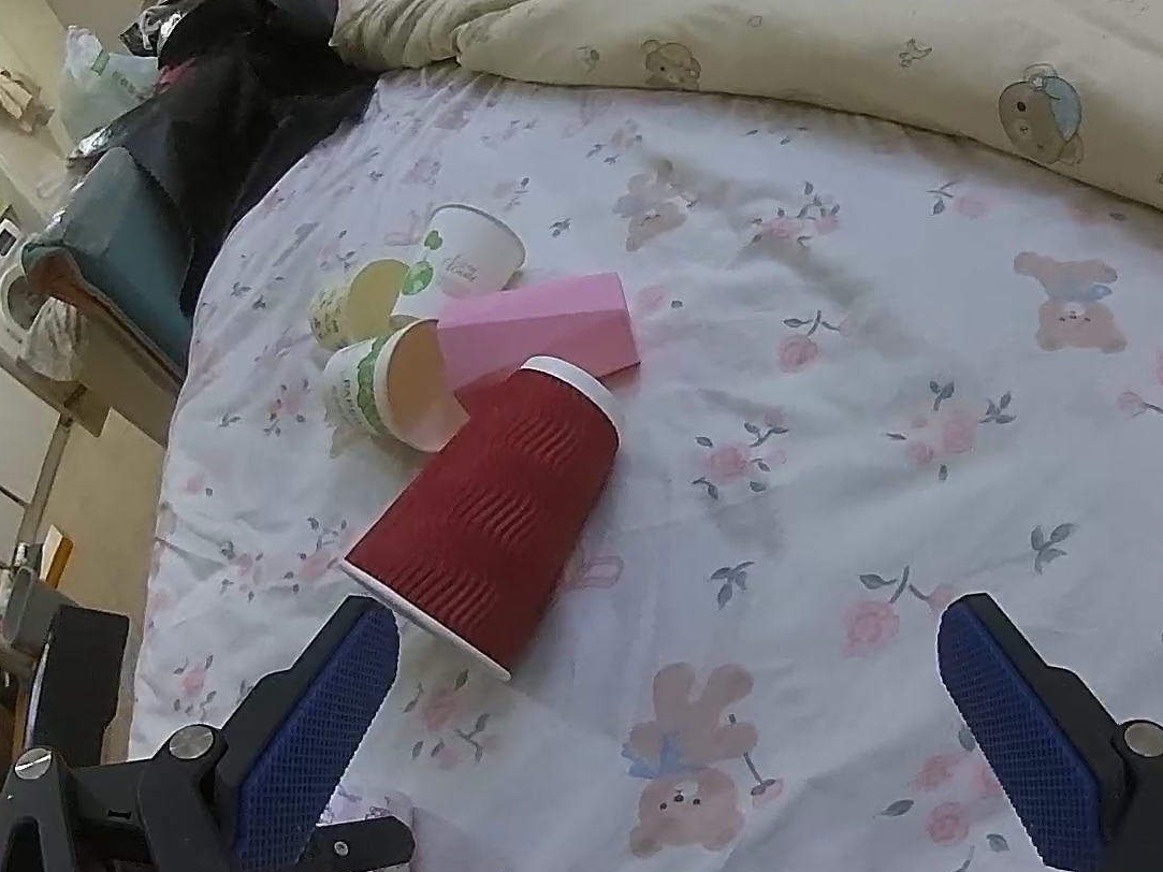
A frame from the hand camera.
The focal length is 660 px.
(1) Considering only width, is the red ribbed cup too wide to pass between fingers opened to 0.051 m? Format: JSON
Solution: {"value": true}
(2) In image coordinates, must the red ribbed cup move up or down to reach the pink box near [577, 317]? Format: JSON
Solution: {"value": "up"}
